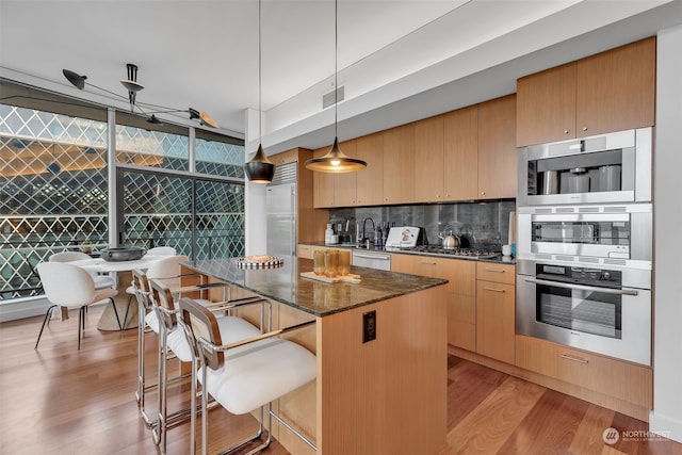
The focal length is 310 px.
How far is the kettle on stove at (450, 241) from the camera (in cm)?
333.4
